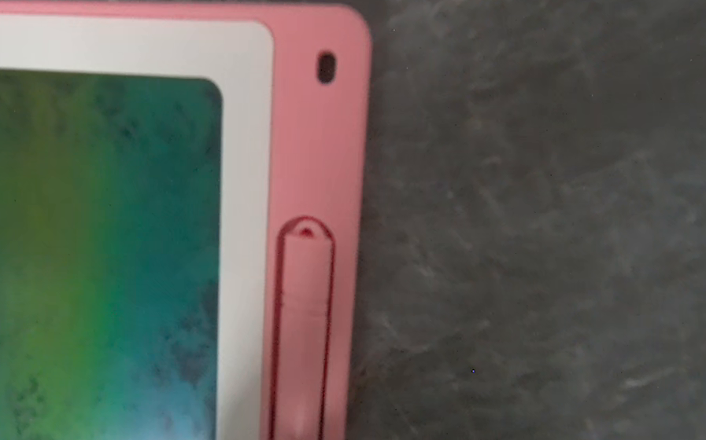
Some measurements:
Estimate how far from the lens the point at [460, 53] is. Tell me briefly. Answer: Around 8.8 cm.
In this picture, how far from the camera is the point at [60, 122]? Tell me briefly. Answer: Looks like 9.3 cm.
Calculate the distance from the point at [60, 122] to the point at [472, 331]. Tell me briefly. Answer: 8.3 cm
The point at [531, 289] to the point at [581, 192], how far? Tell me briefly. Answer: 1.7 cm
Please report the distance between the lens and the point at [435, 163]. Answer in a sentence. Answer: I'd estimate 9.1 cm.
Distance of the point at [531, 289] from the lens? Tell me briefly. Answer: Close to 9.3 cm.
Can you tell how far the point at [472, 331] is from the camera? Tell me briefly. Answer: Around 9.5 cm.
